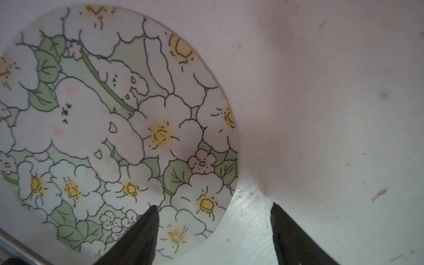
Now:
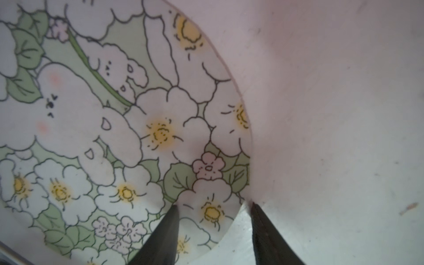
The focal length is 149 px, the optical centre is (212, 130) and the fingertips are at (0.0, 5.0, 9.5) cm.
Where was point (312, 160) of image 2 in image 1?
[291, 154]
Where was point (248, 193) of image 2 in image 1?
[238, 185]
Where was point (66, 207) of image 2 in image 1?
[77, 203]
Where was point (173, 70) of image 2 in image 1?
[169, 80]
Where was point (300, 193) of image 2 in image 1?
[283, 183]
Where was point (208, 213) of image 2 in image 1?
[203, 204]
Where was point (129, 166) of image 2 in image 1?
[133, 164]
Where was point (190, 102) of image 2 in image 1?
[185, 106]
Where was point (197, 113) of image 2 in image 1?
[191, 116]
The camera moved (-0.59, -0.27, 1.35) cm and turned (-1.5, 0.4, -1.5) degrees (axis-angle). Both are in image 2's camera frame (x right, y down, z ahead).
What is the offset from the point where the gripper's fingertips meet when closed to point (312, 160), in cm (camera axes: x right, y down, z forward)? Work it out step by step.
Match in image 1: (291, 154)
Lens distortion: small
Corrected for the turn = (291, 154) rotated by (1.5, -0.4, 1.5) degrees = (289, 152)
Parallax in x = 289 - 312 = -23 px
Pixels from centre = 289 - 212 = 77 px
Depth = (focal length · move right - pixels from centre · move ahead) / parallax = (149 · (-0.59) - 77 · 1.35) / (-23) = (-87.91 - 103.95) / (-23) = -191.86 / (-23) = 8.3 cm
Right of the camera = (x - centre x) · depth / focal length = (312 - 212) · 8.3 / 149 = 5.6 cm
Down from the camera = (y - centre y) · depth / focal length = (160 - 130) · 8.3 / 149 = 1.7 cm
Offset = (right, down, depth) - fingertips = (5.6, 1.7, 8.3) - (0.0, 5.0, 9.5) = (5.6, -3.3, -1.2) cm
If I closed now, would that point be between the fingertips? no
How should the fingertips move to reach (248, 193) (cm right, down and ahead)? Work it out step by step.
Match in image 1: (238, 185)
Lens distortion: small
Corrected for the turn = (238, 185) rotated by (1.5, -0.4, 1.5) degrees = (235, 181)
Parallax in x = 235 - 248 = -13 px
Pixels from centre = 235 - 212 = 23 px
Depth = (focal length · move right - pixels from centre · move ahead) / parallax = (149 · (-0.59) - 23 · 1.35) / (-13) = (-87.91 - 31.05) / (-13) = -118.96 / (-13) = 9.2 cm
Right of the camera ≈ 2.3 cm
Down from the camera ≈ 3.7 cm
Offset = (right, down, depth) - fingertips = (2.3, 3.7, 9.2) - (0.0, 5.0, 9.5) = (2.3, -1.3, -0.3) cm
If I closed now, would that point be between the fingertips? maybe
